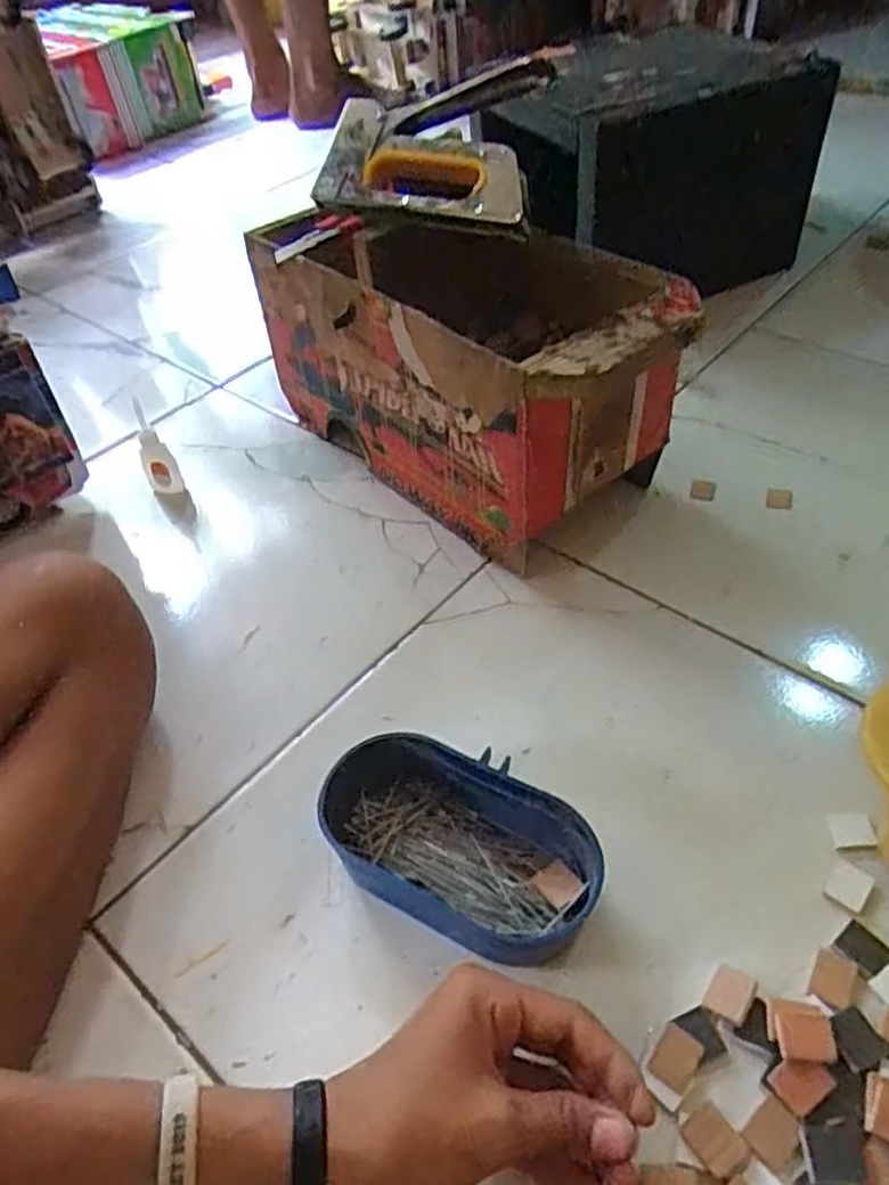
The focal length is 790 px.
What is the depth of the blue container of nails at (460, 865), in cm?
43.3
